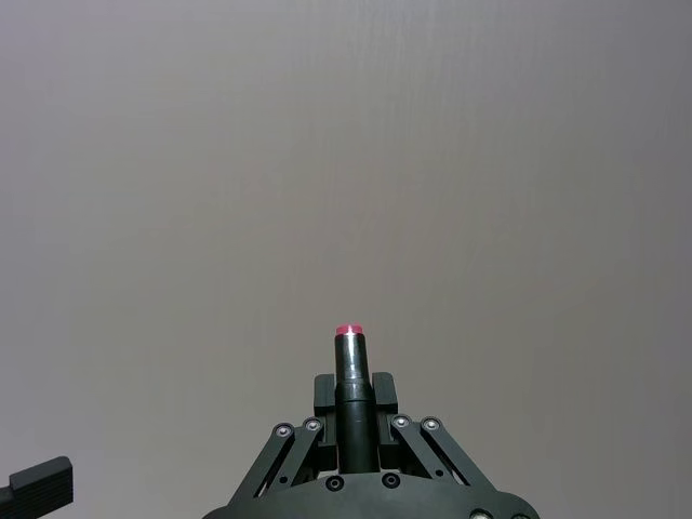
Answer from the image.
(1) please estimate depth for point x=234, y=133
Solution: about 30.6 cm
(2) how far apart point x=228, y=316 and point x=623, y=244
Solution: about 27.0 cm
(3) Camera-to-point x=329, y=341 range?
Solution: about 30.6 cm
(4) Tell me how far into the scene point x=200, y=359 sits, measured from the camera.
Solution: about 33.1 cm
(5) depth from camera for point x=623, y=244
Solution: about 25.7 cm
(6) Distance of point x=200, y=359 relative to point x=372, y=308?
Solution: about 14.2 cm
